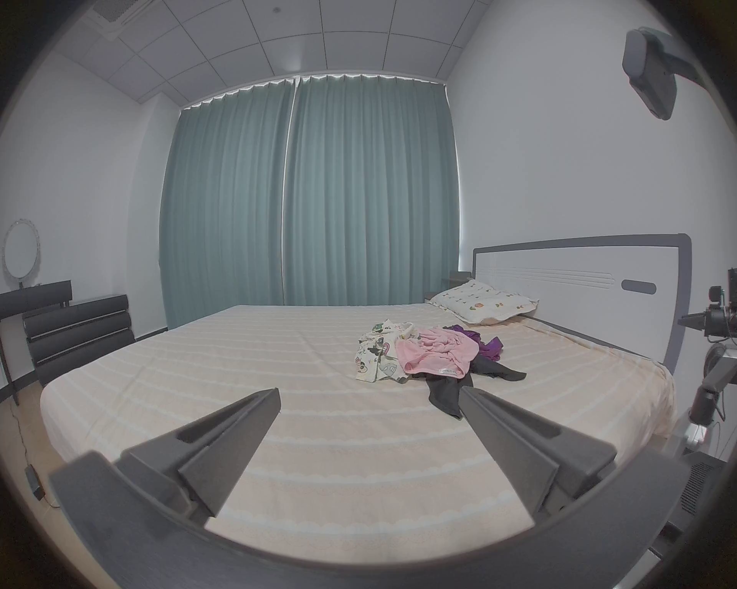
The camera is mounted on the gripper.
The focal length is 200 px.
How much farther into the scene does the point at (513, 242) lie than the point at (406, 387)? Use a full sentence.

The extra depth of the point at (513, 242) over the point at (406, 387) is 0.63 metres.

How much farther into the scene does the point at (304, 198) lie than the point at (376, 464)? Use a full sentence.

The extra depth of the point at (304, 198) over the point at (376, 464) is 1.45 metres.

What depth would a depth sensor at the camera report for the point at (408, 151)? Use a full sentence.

Measured from the camera, the point at (408, 151) is 1.69 metres away.

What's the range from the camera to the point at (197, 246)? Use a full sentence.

The distance from the camera to the point at (197, 246) is 1.69 metres.

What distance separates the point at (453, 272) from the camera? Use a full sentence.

The camera sees the point at (453, 272) at a depth of 1.87 metres.

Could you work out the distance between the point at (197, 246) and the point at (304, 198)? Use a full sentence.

The distance of the point at (197, 246) from the point at (304, 198) is about 1.29 metres.

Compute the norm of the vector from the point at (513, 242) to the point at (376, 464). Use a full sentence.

The 3D distance between the point at (513, 242) and the point at (376, 464) comes to 1.39 metres.

